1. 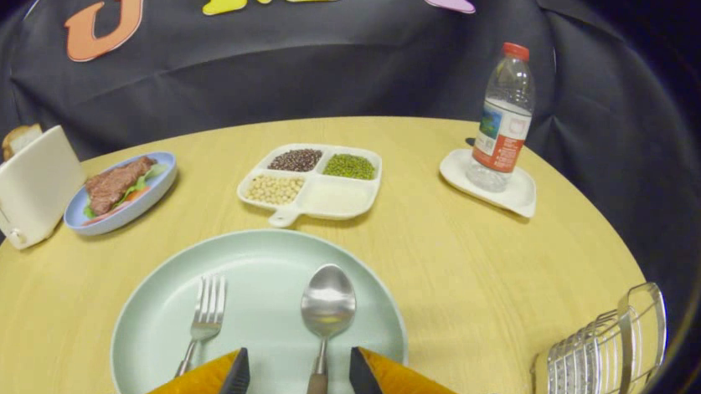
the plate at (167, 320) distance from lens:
14.9 cm
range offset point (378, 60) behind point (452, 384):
50.9 cm
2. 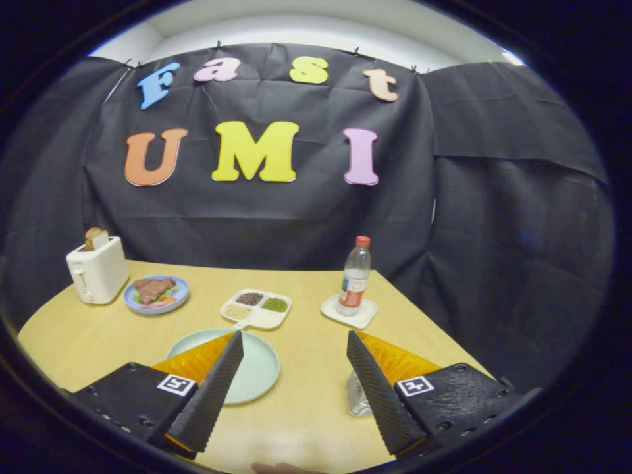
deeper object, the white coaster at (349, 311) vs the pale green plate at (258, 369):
the white coaster
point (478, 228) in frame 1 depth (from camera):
27.1 cm
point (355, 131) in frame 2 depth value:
86.4 cm
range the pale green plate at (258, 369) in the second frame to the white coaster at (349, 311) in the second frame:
28.4 cm
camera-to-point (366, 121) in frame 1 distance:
56.9 cm
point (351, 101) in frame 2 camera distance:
82.9 cm
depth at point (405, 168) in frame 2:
93.1 cm
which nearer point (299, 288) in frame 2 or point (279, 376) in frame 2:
point (279, 376) in frame 2
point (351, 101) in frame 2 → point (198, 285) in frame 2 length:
112.9 cm
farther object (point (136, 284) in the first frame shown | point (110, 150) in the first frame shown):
point (110, 150) in the first frame shown
